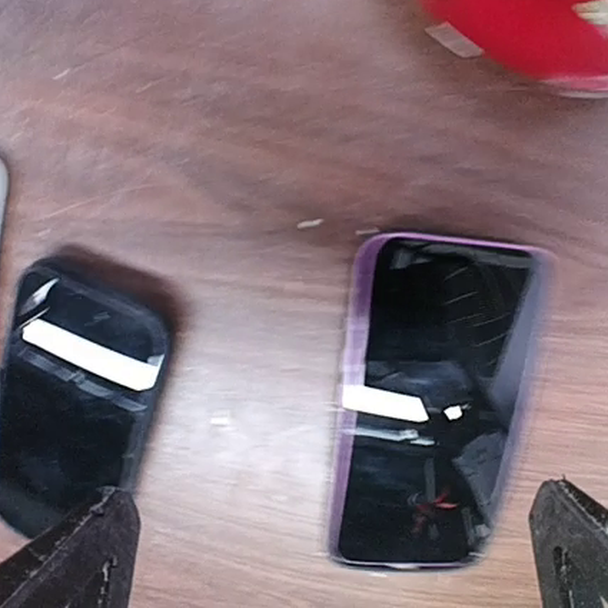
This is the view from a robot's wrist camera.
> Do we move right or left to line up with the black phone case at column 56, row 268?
Left, judging by the image.
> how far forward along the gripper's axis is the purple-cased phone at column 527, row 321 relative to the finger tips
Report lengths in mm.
Something like 97 mm.
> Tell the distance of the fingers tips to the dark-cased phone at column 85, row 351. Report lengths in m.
Something like 0.132 m.
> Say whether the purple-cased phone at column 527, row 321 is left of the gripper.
no
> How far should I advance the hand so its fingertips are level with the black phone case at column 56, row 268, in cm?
That'd be 9.9 cm.
